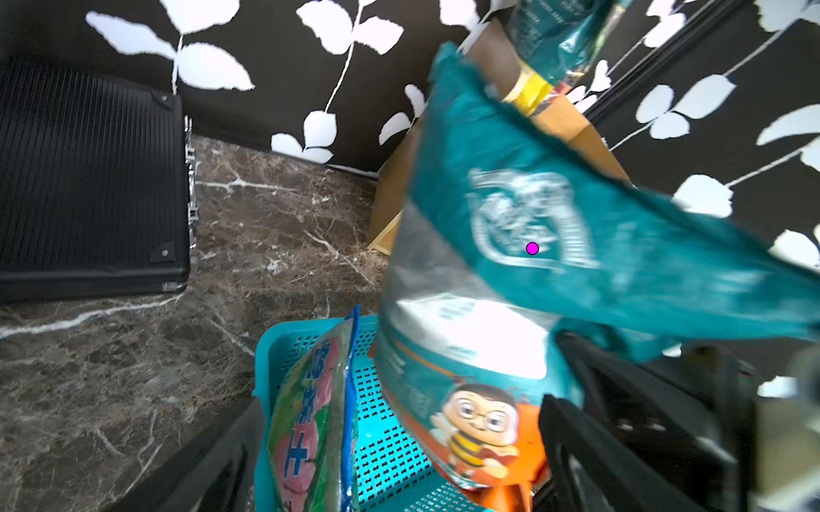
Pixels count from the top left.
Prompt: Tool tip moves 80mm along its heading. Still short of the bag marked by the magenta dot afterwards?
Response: no

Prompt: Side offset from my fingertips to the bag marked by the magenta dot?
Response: right: 61mm

